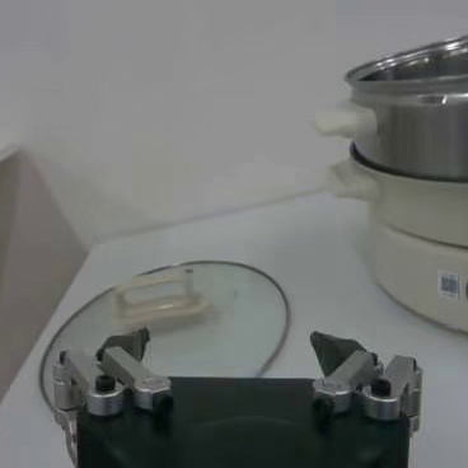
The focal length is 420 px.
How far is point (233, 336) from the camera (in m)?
0.439
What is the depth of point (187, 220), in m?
0.763
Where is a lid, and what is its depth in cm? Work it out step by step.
Position in the image: (209, 305)
Edge pixels: (49, 344), (289, 309)
Apparent size = sqrt((289 - 49)^2 + (344 - 309)^2) = 243 px
Real size: about 28.8 cm
Distance = focal length * real size / apparent size = 420 * 28.8 / 243 = 49.8 cm
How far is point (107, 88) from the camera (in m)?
0.677
